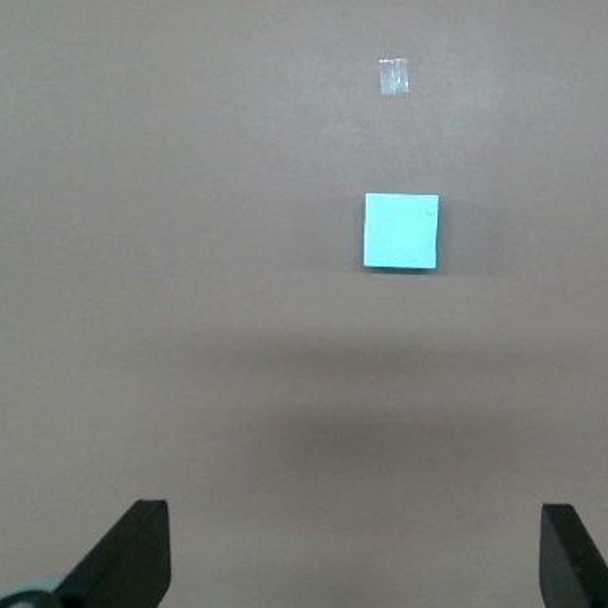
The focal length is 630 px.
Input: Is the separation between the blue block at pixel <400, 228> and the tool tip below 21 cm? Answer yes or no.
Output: No.
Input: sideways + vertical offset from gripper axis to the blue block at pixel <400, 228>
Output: 1.3 cm to the right, then 7.1 cm up.
